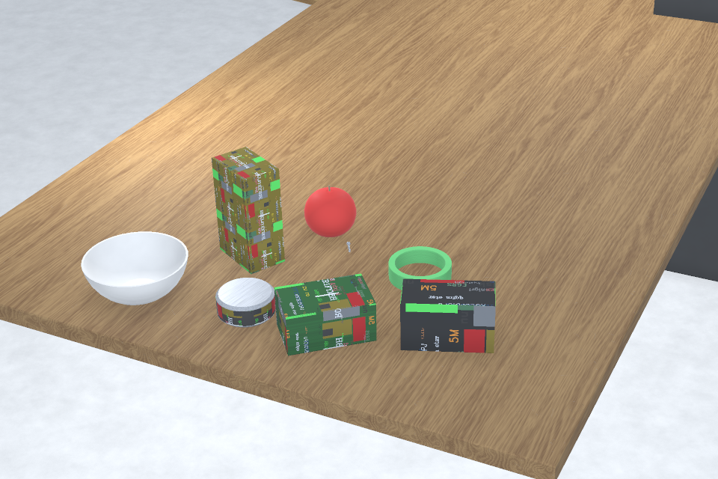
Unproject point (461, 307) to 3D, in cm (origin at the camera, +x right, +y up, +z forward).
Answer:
(13.7, -9.1, 163.8)

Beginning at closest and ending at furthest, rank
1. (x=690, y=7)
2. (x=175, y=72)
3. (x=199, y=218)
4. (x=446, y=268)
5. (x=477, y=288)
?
(x=477, y=288), (x=446, y=268), (x=199, y=218), (x=690, y=7), (x=175, y=72)

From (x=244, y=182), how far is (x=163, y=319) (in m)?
0.230

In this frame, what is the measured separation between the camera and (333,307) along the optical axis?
5.455 feet

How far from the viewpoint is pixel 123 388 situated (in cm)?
270.8

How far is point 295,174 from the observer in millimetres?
2138

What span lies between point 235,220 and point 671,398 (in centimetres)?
121.9

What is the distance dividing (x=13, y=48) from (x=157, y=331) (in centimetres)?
301.7

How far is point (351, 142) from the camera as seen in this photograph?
7.354ft

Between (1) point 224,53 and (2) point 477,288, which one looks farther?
(1) point 224,53

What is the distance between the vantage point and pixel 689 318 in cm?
288.6

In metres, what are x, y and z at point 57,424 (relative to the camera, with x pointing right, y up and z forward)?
(-0.641, -0.393, 2.603)

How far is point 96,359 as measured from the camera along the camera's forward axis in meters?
2.802

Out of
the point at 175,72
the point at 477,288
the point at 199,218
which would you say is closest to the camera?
the point at 477,288

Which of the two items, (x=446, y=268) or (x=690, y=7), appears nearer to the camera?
(x=446, y=268)

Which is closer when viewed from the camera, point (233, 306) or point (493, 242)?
point (233, 306)

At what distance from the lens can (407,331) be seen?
1.666 metres

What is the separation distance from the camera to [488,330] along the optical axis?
1.653 metres

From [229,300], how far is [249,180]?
0.591 ft

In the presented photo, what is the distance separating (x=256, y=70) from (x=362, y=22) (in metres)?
0.346

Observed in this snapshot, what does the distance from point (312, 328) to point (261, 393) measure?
0.110m

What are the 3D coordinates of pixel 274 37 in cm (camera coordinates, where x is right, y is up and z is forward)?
(-18.6, 44.6, 270.3)

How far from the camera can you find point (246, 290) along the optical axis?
1758 mm
